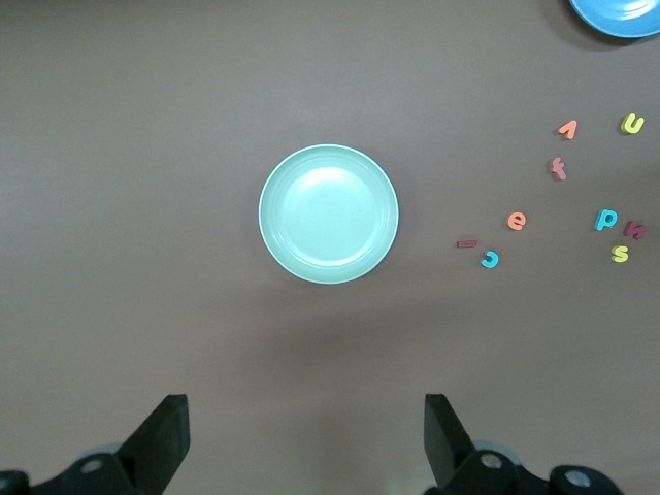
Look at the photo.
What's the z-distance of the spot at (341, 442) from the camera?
64.9 centimetres

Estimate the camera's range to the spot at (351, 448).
65.0 centimetres

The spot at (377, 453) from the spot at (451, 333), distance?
23.4 centimetres

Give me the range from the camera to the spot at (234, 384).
63.5 centimetres

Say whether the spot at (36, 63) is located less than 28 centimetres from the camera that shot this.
no

